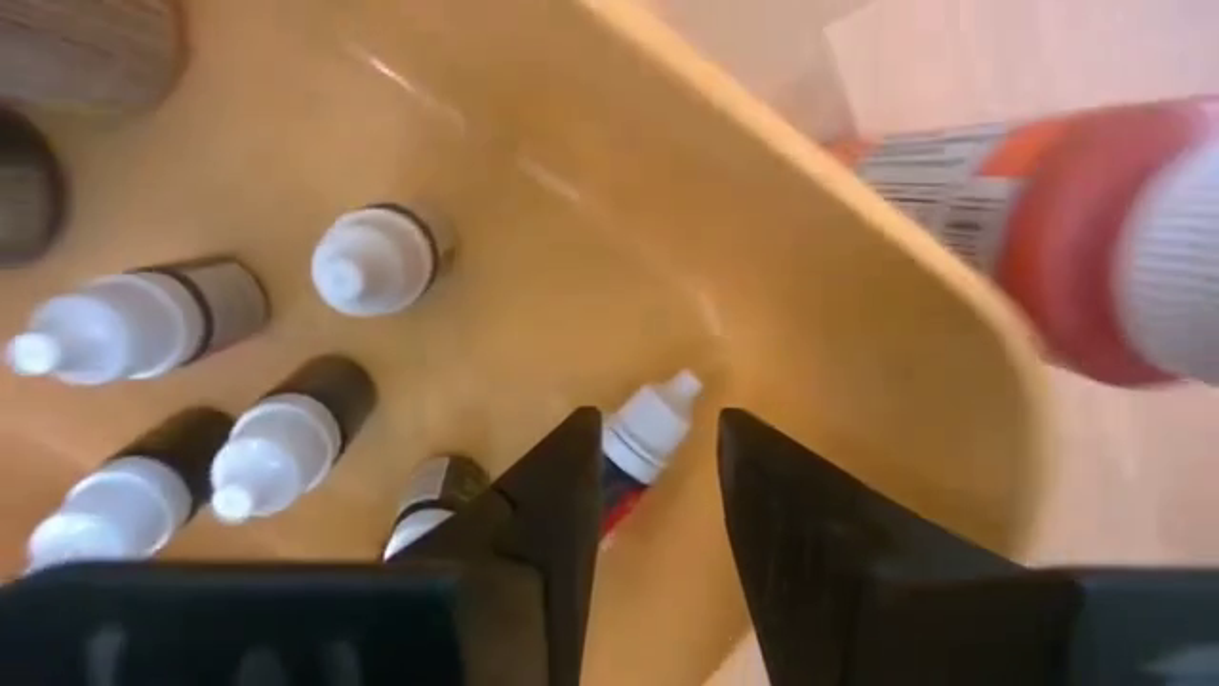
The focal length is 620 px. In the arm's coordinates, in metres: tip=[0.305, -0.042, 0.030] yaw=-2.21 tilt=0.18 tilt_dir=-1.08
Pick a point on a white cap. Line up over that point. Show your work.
White cap: at (661, 404)
Going straight down, the gripper lands at: (646, 400)
Offset right in the image ≈ 0.003 m
Offset up in the image ≈ -0.001 m
Image right, in the arm's axes = (cos(yaw), sin(yaw)) = (cos(-2.21), sin(-2.21)) = (-0.597, -0.803)
Image up, in the arm's axes = (-sin(yaw), cos(yaw)) = (0.803, -0.597)
Move = offset right · image right + offset up · image up = 0.003 · (-0.597, -0.803) + (-0.001) · (0.803, -0.597) = (-0.003, -0.002) m
Target = tip + move = (0.305, -0.042) + (-0.003, -0.002) = (0.302, -0.044) m
Length of the move = √((-0.003)² + (-0.002)²) = 0.004 m
Lined up already (within 0.02 m)? 0.004 < 0.02, so yes
